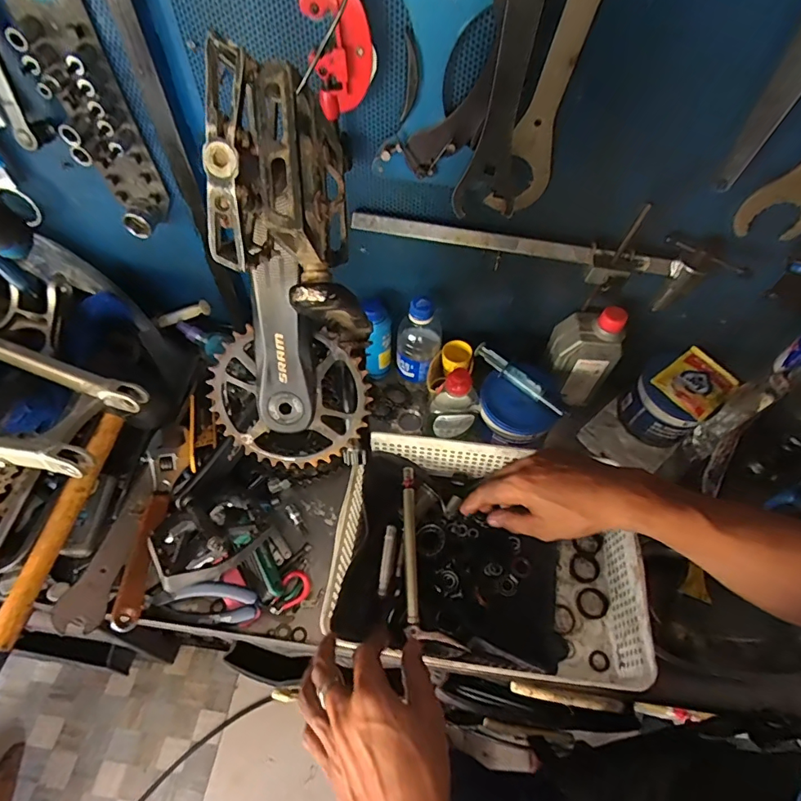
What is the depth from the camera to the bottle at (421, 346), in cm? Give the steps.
Opposite edges: (426, 297), (411, 384)
Physical span across the view ≈ 12.2 cm
Apparent span = √((426 - 411)² + (384 - 297)²) = 88 px
Focal length ≈ 470 px
Depth = focal length × physical span / apparent span = 470 × 12.2 / 88 = 65.2 cm
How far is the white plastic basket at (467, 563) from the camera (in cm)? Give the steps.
Opposite edges: (332, 546), (645, 584)
Physical span across the view ≈ 36.7 cm
Apparent span = √((645 - 332)² + (584 - 546)²) = 315 px
Depth = focal length × physical span / apparent span = 470 × 36.7 / 315 = 54.8 cm
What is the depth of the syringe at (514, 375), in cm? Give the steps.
Opposite edges: (477, 346), (563, 413)
Physical span across the view ≈ 14.3 cm
Apparent span = √((563 - 477)² + (413 - 346)²) = 109 px
Depth = focal length × physical span / apparent span = 470 × 14.3 / 109 = 61.7 cm
